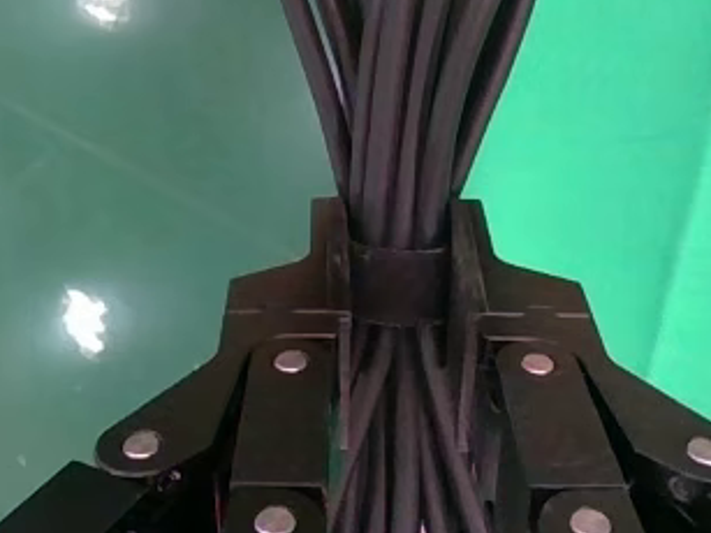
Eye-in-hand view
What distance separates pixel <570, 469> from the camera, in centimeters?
10.4
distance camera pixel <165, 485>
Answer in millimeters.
106
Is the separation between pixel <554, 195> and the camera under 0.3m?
no
